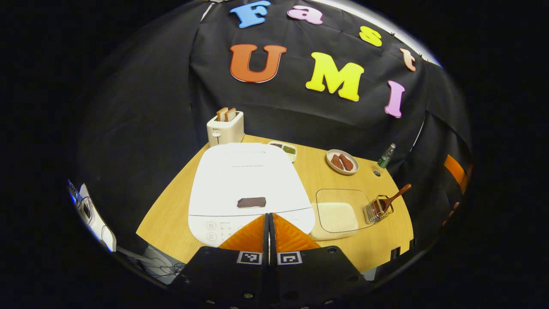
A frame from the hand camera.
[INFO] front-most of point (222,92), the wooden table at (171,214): the wooden table at (171,214)
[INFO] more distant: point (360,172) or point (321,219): point (360,172)
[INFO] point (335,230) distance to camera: 31.5 centimeters
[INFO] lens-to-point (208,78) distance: 60.5 centimeters
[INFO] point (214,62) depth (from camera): 54.3 centimeters
